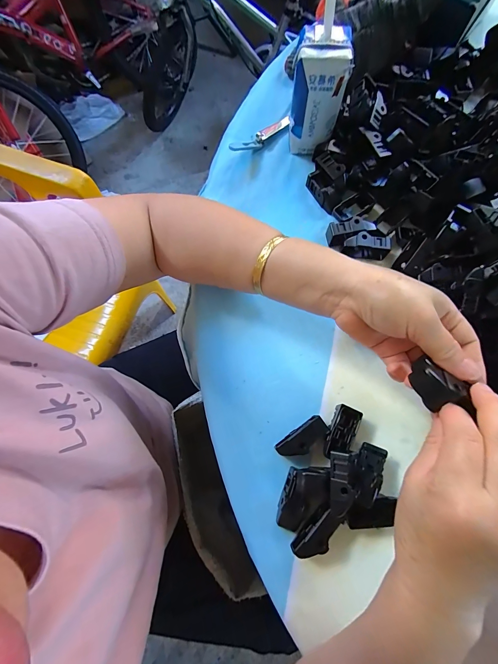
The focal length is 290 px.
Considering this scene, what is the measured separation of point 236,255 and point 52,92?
183.7cm

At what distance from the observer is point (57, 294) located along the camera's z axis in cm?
20.7

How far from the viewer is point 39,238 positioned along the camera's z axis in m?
0.20

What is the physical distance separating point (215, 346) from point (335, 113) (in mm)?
279

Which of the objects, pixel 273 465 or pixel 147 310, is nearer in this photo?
pixel 273 465

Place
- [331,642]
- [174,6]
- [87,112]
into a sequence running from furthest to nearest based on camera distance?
[87,112]
[174,6]
[331,642]

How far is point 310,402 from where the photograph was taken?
0.28m

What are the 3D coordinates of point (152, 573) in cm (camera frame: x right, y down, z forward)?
(-9.3, 23.6, 28.0)

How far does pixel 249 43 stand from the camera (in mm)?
1187

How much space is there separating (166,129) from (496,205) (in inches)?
65.99

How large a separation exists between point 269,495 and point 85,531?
0.481 ft

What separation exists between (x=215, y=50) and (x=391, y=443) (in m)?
2.25

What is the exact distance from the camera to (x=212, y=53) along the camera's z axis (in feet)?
5.67

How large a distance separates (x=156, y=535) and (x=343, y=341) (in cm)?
28.1

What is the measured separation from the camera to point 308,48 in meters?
0.27

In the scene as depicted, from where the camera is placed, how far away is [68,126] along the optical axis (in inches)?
53.83

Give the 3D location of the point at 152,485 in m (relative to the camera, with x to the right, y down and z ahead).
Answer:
(-0.098, 0.157, 0.296)

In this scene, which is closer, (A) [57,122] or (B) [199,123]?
(A) [57,122]

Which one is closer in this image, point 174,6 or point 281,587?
point 281,587

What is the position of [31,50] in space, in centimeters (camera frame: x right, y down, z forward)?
(-94.3, -122.2, 132.3)

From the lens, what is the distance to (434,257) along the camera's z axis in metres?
0.30

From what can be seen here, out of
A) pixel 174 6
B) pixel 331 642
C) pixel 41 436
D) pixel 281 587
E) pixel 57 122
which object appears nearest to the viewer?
pixel 41 436

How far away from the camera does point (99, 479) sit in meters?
0.24
